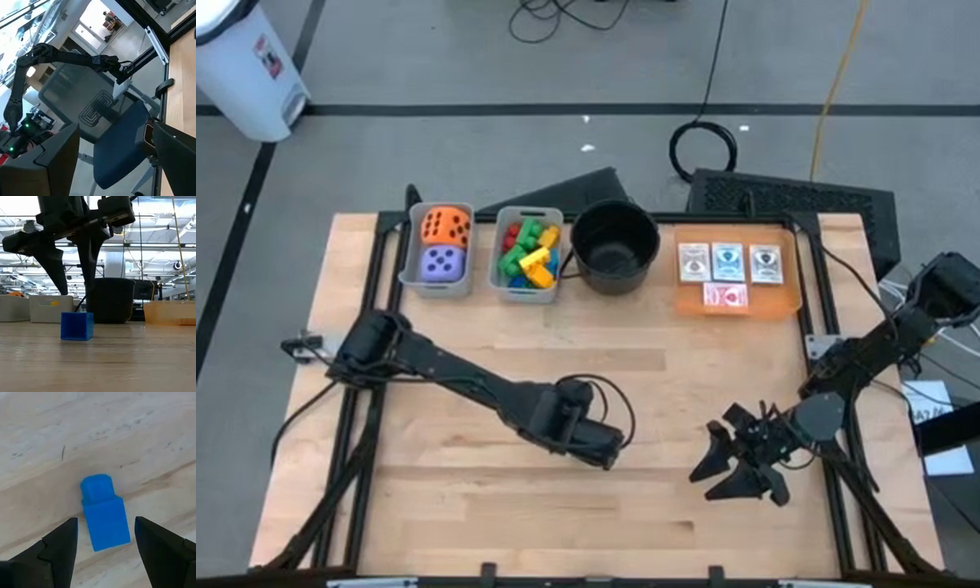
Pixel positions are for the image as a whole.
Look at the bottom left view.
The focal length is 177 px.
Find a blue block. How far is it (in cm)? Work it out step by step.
Pixel: (103, 514)
Endpoints: (84, 515), (124, 507)
Size in pixels = sqrt((124 - 84)^2 + (515 - 507)^2) = 41 px
Physical size ≈ 3.3 cm
Depth = focal length * physical size / size in pixels = 177 * 3.3 / 41 = 14.2 cm
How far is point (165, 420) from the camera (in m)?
0.166
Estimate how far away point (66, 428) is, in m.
0.159
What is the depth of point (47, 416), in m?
0.156
